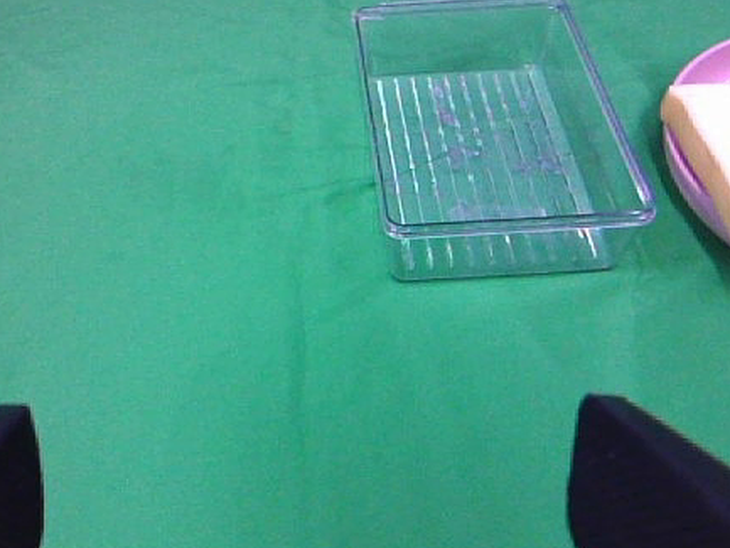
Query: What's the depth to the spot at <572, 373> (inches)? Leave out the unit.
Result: 16.4
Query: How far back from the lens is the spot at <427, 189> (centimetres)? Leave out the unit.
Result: 48.8
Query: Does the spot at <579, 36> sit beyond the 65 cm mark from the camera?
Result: no
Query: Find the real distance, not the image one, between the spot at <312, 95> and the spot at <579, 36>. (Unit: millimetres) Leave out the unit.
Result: 167
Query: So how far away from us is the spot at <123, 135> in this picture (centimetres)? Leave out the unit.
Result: 51.2
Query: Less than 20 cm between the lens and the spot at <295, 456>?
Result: no
